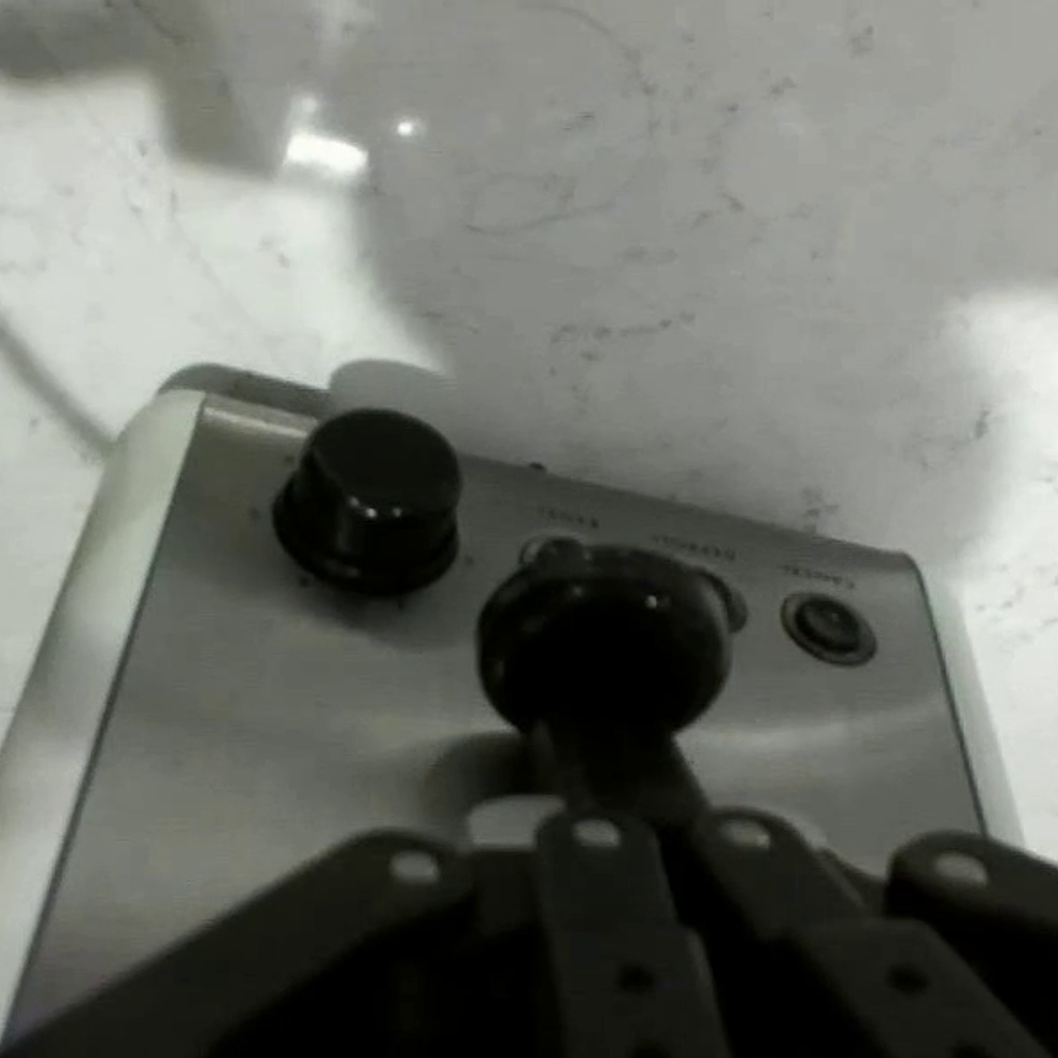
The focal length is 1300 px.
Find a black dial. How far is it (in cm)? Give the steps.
Pixel: (363, 514)
Edges: (338, 584), (419, 422)
Size in pixels = √((419 − 338)² + (584 − 422)²) = 181 px
Real size ≈ 2.9 cm
Distance from the camera = focal length × real size / size in pixels = 1300 × 2.9 / 181 = 20.8 cm
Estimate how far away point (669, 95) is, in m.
0.205
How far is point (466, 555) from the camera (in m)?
0.210
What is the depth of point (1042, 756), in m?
0.307
